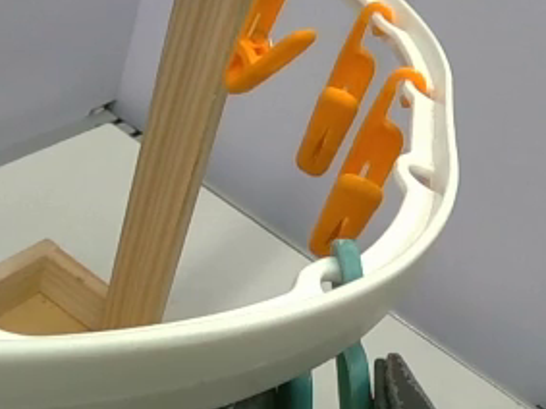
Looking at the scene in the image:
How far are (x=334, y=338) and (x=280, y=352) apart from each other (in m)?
0.015

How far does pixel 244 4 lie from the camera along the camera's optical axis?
1.542 feet

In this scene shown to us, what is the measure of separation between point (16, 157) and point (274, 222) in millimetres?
304

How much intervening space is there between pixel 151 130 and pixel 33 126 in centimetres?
40.3

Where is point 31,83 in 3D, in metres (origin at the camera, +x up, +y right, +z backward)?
(0.126, -0.255, -0.851)

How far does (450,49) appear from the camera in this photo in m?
0.765

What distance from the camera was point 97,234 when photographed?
0.791 metres

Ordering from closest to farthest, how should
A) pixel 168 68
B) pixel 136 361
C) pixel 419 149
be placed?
pixel 136 361, pixel 419 149, pixel 168 68

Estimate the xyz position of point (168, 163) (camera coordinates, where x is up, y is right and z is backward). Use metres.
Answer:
(0.027, -0.070, -0.535)

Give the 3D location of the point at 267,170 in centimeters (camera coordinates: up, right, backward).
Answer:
(3.9, -0.5, -93.4)

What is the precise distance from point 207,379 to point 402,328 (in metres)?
0.766

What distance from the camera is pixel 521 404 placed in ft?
2.699

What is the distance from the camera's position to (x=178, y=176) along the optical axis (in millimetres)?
536

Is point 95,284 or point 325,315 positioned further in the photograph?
point 95,284

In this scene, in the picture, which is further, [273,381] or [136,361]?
[273,381]

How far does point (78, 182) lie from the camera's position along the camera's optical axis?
851 mm

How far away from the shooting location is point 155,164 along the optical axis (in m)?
0.543

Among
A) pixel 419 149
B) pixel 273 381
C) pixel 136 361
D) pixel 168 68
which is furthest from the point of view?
pixel 168 68

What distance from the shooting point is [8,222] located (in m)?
0.764

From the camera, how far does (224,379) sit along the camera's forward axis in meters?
0.106

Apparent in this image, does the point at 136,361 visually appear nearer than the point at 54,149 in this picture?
Yes

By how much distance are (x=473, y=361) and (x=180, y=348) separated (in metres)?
0.836
